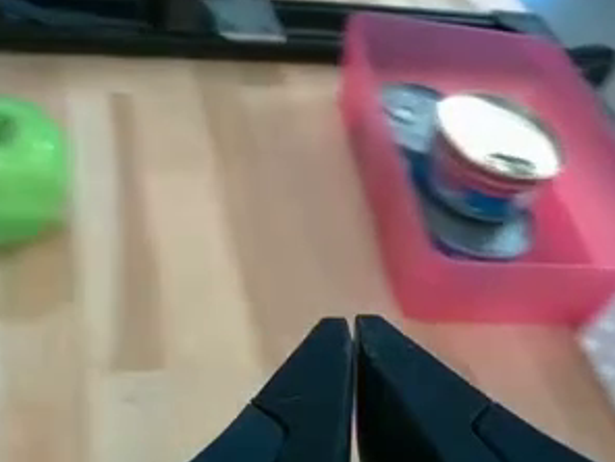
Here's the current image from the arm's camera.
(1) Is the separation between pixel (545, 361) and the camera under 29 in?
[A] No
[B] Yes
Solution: B
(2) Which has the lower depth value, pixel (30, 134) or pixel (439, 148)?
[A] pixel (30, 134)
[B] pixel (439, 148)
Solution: A
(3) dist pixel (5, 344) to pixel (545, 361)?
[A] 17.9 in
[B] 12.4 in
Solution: B
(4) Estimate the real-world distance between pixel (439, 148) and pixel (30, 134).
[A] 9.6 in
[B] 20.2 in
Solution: A
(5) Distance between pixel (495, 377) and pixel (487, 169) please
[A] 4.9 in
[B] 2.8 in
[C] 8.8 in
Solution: A
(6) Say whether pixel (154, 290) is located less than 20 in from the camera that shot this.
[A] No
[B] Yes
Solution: B
